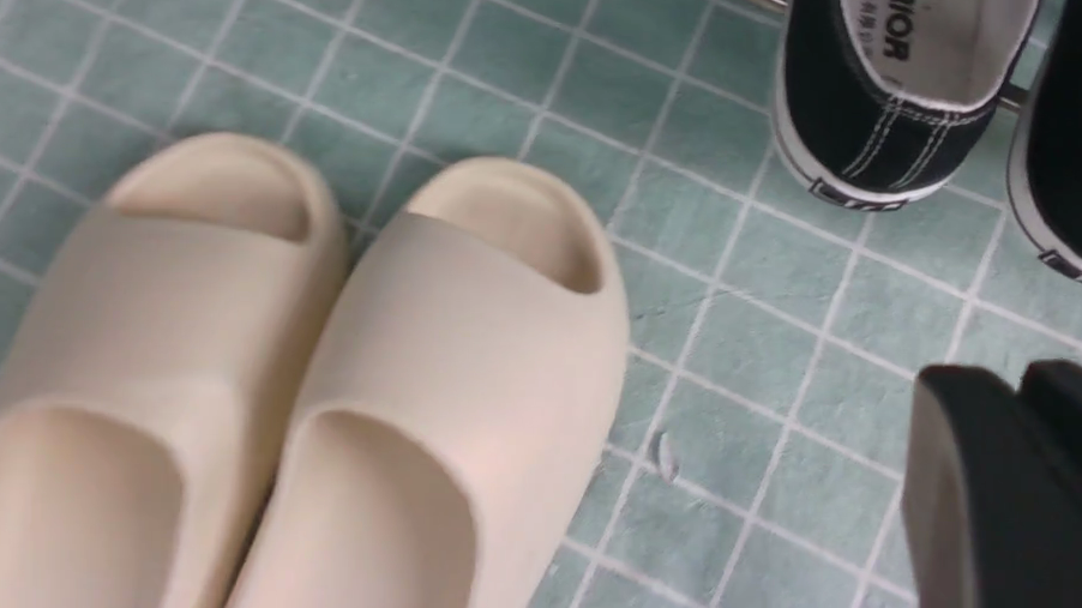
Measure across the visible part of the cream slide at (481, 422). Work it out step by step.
True span ≈ 11.3 cm
Edges: (312, 362), (595, 463)
Span in the image = √((595 − 312)² + (463 − 362)²) = 300 px
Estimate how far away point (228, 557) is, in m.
0.391
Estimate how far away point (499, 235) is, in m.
0.442
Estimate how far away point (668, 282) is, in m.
0.448
